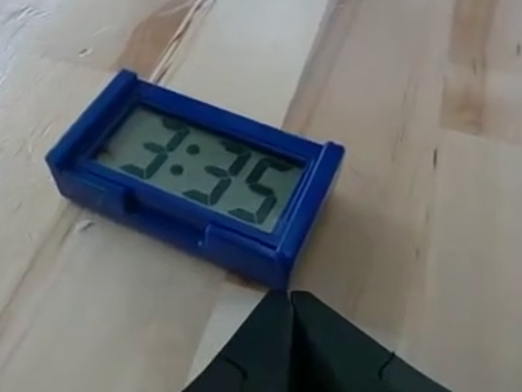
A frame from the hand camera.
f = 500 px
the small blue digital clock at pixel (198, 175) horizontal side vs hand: left
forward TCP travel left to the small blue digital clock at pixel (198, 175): 0.2 inches
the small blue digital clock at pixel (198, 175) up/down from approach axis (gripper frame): 1.2 inches up
